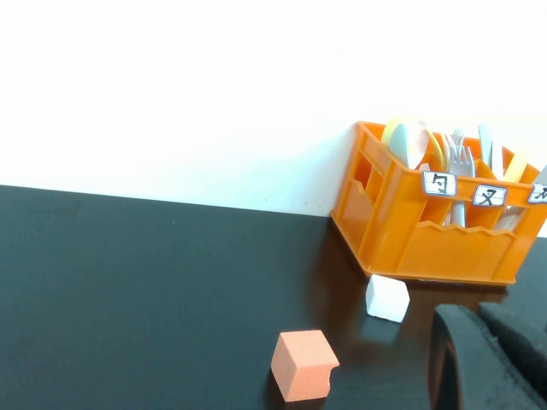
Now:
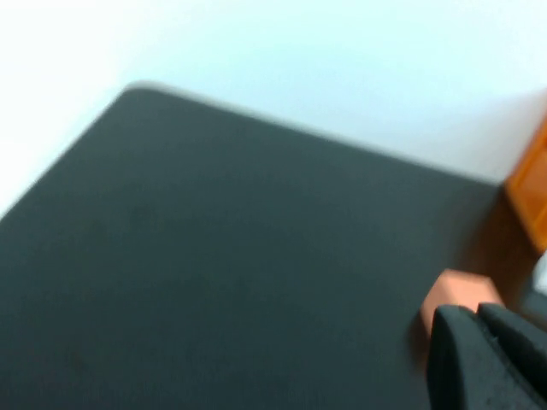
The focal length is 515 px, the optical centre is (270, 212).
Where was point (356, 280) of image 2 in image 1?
[208, 353]
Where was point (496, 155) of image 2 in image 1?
[318, 190]
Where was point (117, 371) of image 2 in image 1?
out of view
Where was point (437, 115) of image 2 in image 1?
[259, 165]
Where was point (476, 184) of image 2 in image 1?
[307, 219]
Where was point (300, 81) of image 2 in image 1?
[121, 154]
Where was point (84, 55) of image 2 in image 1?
out of view
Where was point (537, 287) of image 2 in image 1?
[370, 311]
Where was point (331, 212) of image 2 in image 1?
[174, 284]
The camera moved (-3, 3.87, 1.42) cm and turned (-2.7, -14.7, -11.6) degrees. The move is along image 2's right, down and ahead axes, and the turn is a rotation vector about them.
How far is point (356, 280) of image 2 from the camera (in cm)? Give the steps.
Match in image 1: (208, 353)
Lens distortion: small
Corrected for the turn = (208, 353) rotated by (2.7, 14.7, 11.6) degrees = (316, 325)
Shift in y = 325 - 280 = 45 px
Pixels from centre = 325 - 212 = 113 px
Depth = (focal length × move down - pixels from centre × move ahead) / shift = (515 × 3.87 - 113 × 1.42) / 45 = (1993.05 - 160.46) / 45 = 1832.59 / 45 = 40.7 cm
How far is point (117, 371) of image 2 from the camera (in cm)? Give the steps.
Match in image 1: out of view, so can't triangulate
Depth ≈ 28.7 cm
